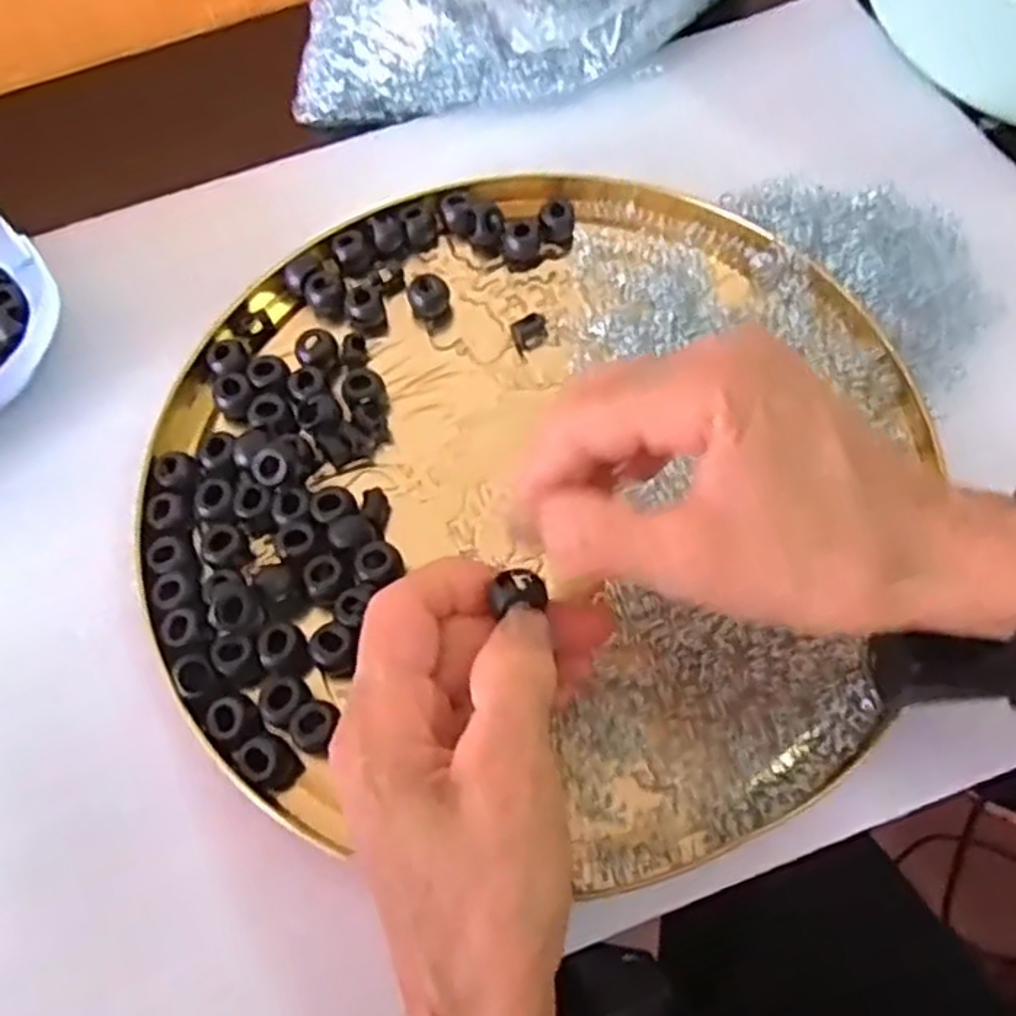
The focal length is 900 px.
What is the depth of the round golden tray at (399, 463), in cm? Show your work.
Edges: (146, 463), (942, 463)
Real size ≈ 30.7 cm
Apparent size = 942 − 146 = 796 px
Depth = focal length × real size / apparent size = 900 × 30.7 / 796 = 34.7 cm
